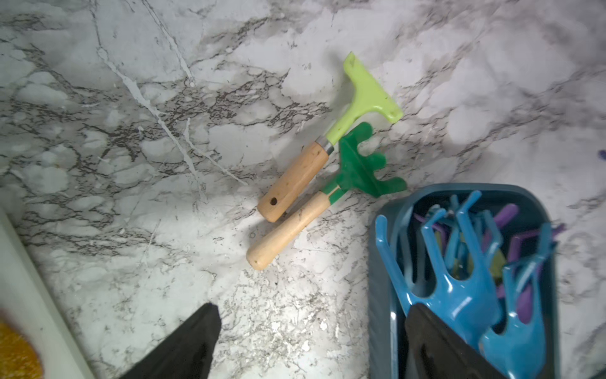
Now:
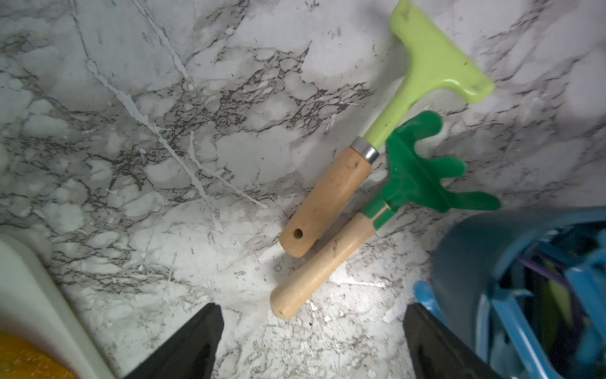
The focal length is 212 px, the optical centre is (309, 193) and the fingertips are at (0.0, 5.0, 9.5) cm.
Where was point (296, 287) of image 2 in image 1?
[269, 242]
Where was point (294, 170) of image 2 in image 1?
[271, 158]
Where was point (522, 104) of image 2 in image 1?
[423, 131]
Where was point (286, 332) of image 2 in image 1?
[254, 291]
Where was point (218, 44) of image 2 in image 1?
[219, 57]
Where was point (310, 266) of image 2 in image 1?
[280, 227]
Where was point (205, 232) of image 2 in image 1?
[191, 202]
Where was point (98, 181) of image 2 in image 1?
[90, 149]
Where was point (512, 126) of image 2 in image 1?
[418, 144]
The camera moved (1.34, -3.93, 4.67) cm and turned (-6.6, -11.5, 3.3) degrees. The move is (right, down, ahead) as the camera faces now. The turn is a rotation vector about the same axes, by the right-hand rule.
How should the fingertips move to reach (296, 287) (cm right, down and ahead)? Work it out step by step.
Same point in image 1: (269, 242)
Lens distortion: small
With the camera's turn undone = (269, 242) rotated by (6.6, 11.5, -3.3) degrees = (314, 217)
Disparity in y = 217 - 287 = -70 px
Pixels from centre = 217 - 193 = 24 px
Depth = (focal length * move down - pixels from centre * move ahead) / disparity = (212 * (-3.93) - 24 * 4.67) / (-70) = (-833.16 - 112.08) / (-70) = -945.24 / (-70) = 13.5 cm
Right of the camera: about -0.8 cm
Down from the camera: about 5.6 cm
Offset = (right, down, depth) - fingertips = (-0.8, 5.6, 13.5) - (0.0, 5.0, 9.5) = (-0.8, 0.6, 4.0) cm
Would the fingertips close on that exact spot? no
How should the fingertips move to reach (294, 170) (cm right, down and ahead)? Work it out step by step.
Same point in image 1: (271, 158)
Lens distortion: small
With the camera's turn undone = (271, 158) rotated by (6.6, 11.5, -3.3) degrees = (311, 134)
Disparity in y = 134 - 170 = -36 px
Pixels from centre = 134 - 193 = -59 px
Depth = (focal length * move down - pixels from centre * move ahead) / disparity = (212 * (-3.93) - (-59) * 4.67) / (-36) = (-833.16 - (-275.53)) / (-36) = -557.63 / (-36) = 15.5 cm
Right of the camera: about -1.0 cm
Down from the camera: about -1.5 cm
Offset = (right, down, depth) - fingertips = (-1.0, -1.5, 15.5) - (0.0, 5.0, 9.5) = (-1.0, -6.5, 6.0) cm
Would the fingertips close on that exact spot? no
